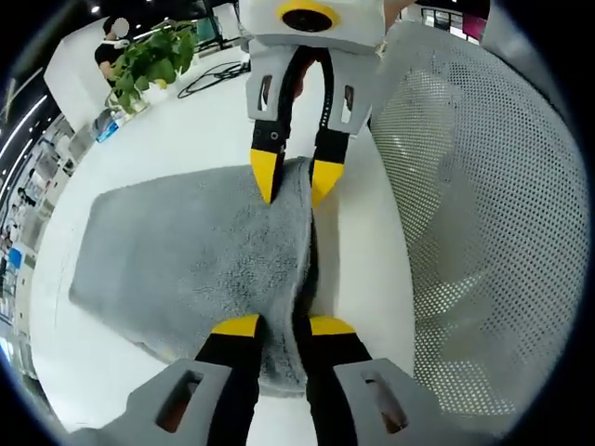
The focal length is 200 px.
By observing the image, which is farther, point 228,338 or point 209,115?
point 209,115

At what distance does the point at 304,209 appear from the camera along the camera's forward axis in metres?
0.145

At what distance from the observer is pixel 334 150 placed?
0.130 metres

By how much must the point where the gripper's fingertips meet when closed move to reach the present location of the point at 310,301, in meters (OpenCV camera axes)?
(0.016, 0.003, 0.007)

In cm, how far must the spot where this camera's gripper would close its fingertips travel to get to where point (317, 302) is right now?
2.3

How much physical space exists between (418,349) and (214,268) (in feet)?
0.539

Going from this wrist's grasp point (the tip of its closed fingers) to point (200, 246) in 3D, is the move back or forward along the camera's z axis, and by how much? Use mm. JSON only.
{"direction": "forward", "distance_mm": 20}

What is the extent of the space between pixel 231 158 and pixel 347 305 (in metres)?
0.200

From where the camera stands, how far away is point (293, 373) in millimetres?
92

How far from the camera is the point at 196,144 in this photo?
255mm

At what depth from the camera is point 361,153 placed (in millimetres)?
197

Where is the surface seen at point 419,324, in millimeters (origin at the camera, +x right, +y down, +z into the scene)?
(94, 72, 108)

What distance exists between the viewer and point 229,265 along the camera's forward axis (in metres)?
0.136

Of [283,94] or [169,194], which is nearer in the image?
[283,94]

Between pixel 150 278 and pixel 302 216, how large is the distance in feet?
0.455

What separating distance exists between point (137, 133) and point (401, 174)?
60.7cm

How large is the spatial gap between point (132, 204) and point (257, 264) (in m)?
0.168

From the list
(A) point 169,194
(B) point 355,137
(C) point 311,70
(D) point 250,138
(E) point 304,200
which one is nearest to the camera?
(E) point 304,200

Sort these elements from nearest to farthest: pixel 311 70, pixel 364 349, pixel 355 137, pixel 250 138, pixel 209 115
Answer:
pixel 364 349, pixel 355 137, pixel 250 138, pixel 209 115, pixel 311 70

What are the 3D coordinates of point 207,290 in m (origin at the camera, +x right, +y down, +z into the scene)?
(-0.059, 0.046, 0.127)

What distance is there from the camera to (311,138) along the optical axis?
0.719 feet

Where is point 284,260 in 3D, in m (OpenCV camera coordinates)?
(-0.005, 0.024, 0.133)

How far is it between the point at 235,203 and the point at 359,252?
108 millimetres

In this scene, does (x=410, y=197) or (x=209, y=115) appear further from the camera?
(x=209, y=115)

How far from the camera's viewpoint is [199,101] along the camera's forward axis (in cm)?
36.5

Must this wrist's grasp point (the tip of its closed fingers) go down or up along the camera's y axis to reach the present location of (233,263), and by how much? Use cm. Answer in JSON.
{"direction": "up", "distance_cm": 2.3}

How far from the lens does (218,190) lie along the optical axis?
17.0cm
